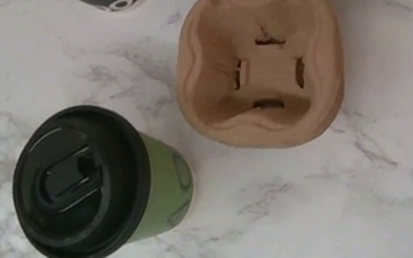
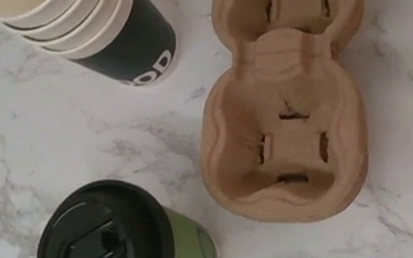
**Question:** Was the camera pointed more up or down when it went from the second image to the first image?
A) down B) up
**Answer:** A

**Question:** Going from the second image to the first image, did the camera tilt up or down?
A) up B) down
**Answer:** B

